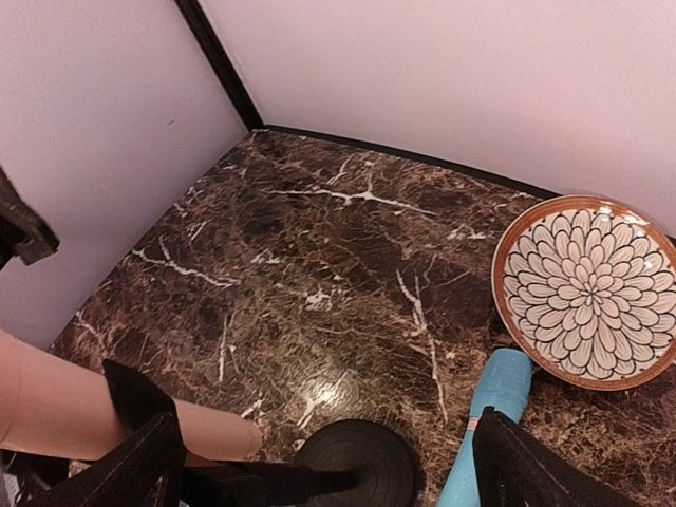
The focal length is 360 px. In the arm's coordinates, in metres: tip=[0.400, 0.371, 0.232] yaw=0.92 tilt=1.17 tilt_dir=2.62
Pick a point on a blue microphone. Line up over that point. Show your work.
Blue microphone: pixel (503, 388)
Going straight down, the gripper lands at: (409, 480)
Error right in the picture ≈ 0.082 m
Error up in the picture ≈ 0.056 m
Picture right, in the arm's axes = (cos(yaw), sin(yaw)) = (cos(0.92), sin(0.92)) = (0.606, 0.796)
Picture up, in the arm's axes = (-sin(yaw), cos(yaw)) = (-0.796, 0.606)
Move = error right × picture right + error up × picture up = 0.082 × (0.606, 0.796) + 0.056 × (-0.796, 0.606) = (0.005, 0.099) m
New position = tip + move = (0.400, 0.371) + (0.005, 0.099) = (0.405, 0.470) m
Distance to move = √(0.005² + 0.099²) = 0.099 m
Lined up before the move (within 0.02 m)? 0.099 ≥ 0.02, so no
